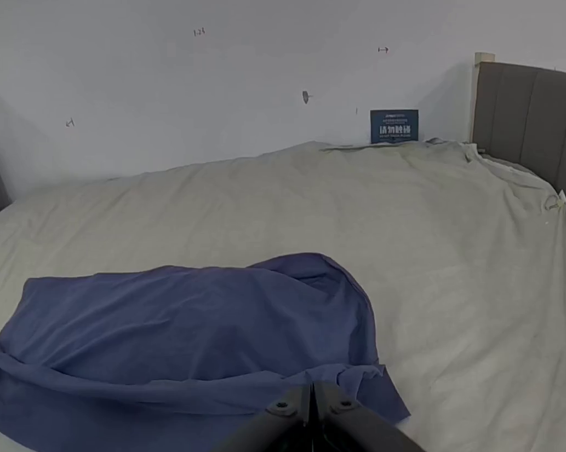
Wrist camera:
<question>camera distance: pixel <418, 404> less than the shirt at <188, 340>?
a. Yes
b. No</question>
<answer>a.</answer>
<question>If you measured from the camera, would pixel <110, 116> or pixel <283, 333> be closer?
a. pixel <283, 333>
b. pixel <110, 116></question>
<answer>a.</answer>
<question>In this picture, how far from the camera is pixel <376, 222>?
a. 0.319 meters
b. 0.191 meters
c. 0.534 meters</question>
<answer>c.</answer>
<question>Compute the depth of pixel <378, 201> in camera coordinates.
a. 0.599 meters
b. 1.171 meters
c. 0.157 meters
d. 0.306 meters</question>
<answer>a.</answer>
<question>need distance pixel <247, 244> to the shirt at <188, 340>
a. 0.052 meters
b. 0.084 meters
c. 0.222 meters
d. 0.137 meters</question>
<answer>c.</answer>
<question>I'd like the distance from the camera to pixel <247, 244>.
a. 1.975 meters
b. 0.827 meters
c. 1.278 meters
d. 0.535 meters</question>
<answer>d.</answer>
